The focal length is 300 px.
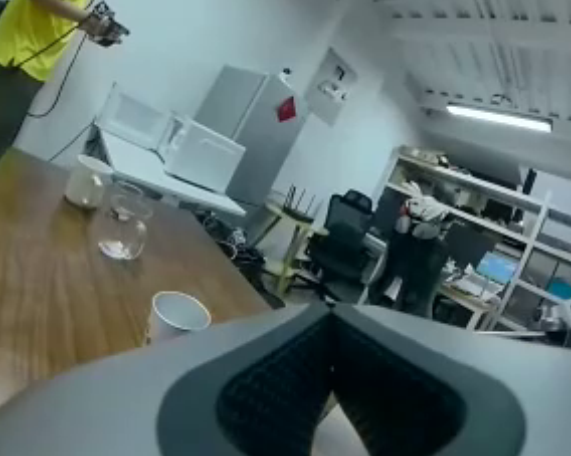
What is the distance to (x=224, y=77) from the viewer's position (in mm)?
1981

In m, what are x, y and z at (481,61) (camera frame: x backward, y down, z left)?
(-2.378, -1.636, -2.007)

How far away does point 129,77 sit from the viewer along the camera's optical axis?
5.735 feet

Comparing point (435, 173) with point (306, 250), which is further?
point (435, 173)

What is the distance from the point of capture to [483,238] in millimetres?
2526

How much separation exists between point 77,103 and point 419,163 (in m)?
3.488

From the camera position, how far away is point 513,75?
89.25 inches

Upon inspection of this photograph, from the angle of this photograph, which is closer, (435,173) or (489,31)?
(489,31)

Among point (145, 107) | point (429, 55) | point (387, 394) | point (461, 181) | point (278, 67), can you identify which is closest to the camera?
point (387, 394)

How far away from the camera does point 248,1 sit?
1.903 m

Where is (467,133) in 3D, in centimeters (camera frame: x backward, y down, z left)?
(-351.8, -120.1, -247.1)

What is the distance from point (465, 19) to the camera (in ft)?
6.335

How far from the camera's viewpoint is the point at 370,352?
0.093m

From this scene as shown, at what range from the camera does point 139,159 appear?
1289 mm

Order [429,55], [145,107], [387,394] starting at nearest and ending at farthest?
[387,394] → [145,107] → [429,55]

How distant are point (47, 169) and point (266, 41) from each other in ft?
6.663

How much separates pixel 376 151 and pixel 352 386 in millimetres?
3601

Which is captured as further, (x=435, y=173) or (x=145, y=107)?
(x=435, y=173)

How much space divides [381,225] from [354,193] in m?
0.795

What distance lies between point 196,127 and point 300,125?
101.9 centimetres

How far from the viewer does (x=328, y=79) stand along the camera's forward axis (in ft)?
8.140

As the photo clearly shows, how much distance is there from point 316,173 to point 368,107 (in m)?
0.950

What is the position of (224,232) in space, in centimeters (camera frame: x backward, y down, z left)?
(-176.2, 2.7, 35.0)
